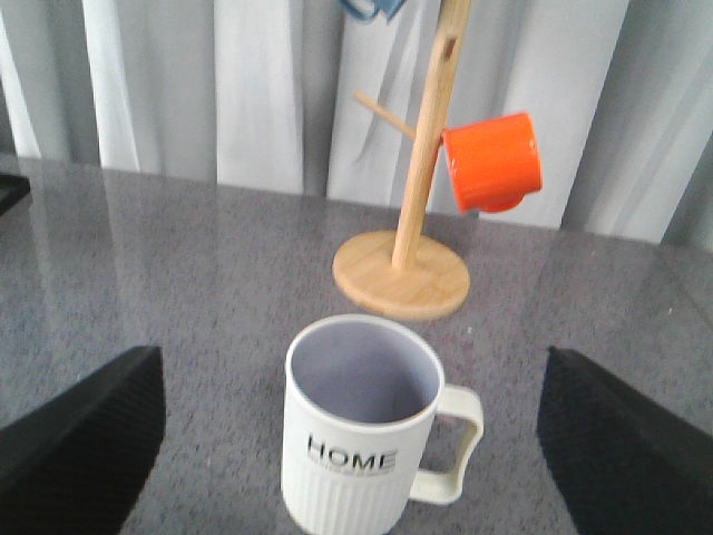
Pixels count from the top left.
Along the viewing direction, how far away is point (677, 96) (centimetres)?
roughly 55.3 cm
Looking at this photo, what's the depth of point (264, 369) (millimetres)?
roughly 410 mm
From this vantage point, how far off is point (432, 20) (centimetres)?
roughly 53.9 cm
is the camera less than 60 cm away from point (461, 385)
yes
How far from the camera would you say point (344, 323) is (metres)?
roughly 0.316 m
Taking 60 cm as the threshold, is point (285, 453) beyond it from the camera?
no
